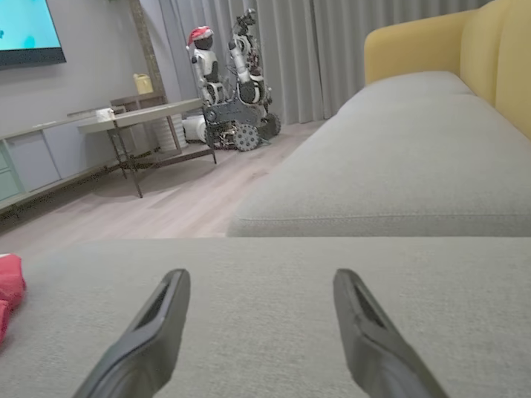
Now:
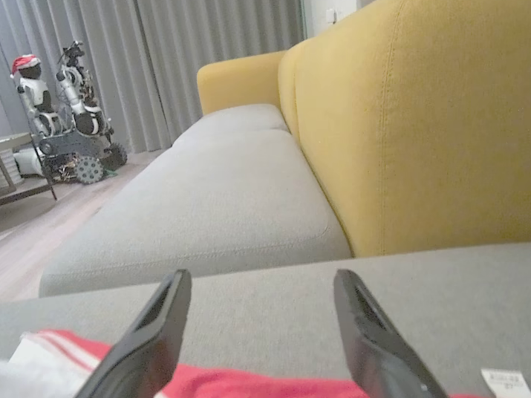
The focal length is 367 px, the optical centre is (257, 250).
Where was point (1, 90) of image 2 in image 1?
[177, 61]
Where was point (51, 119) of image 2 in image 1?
[216, 89]
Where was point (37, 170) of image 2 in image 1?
[200, 136]
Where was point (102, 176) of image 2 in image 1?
[257, 144]
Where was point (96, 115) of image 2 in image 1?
[259, 84]
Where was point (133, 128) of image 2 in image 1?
[288, 100]
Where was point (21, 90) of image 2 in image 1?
[194, 60]
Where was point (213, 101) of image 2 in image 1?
[379, 68]
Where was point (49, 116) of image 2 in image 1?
[215, 86]
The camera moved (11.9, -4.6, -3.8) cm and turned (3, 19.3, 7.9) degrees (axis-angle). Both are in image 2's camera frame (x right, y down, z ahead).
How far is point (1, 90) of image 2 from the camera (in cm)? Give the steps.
In image 1: (177, 61)
Lens distortion: small
With the camera's turn undone = (177, 61) rotated by (-3, -19.3, -7.9) degrees = (7, 81)
Disparity in y = 81 − 90 = -9 px, too small to triangulate
Depth by eye ≈ 344.7 cm
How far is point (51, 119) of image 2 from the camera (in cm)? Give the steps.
In image 1: (216, 89)
Lens distortion: small
With the camera's turn undone = (216, 89) rotated by (-3, -19.3, -7.9) degrees = (60, 112)
Disparity in x = 60 − 51 = 9 px, too small to triangulate
Depth by eye ≈ 326.2 cm
